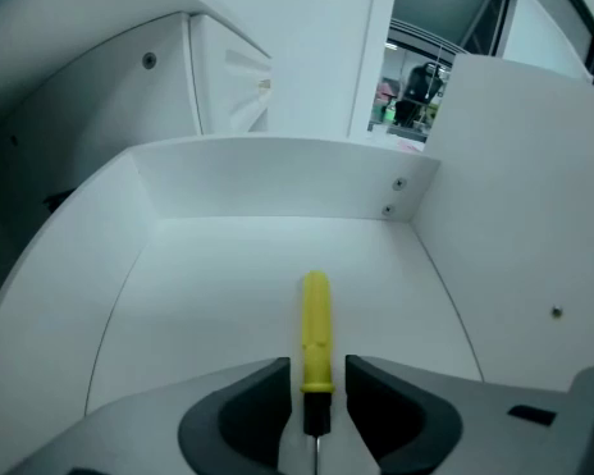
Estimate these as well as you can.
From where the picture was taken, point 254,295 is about 14.0 cm away.
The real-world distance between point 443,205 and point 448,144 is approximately 6.1 cm.
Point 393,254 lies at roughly 17.3 cm from the camera.
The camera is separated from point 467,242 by 12.5 cm.
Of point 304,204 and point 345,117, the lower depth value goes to point 304,204.
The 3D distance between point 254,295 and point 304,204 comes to 10.4 cm.
